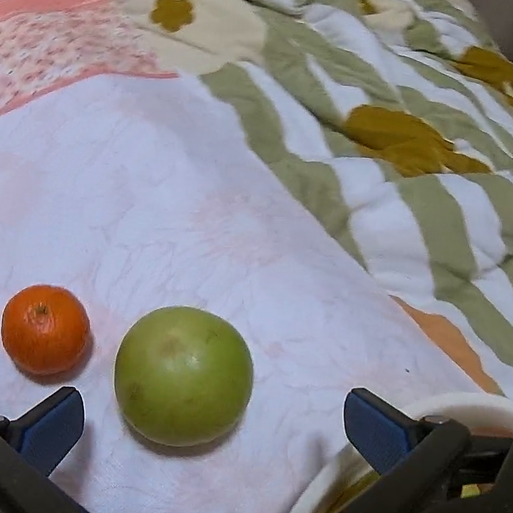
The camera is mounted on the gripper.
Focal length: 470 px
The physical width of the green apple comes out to 50 mm.
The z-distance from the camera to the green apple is 153 mm.
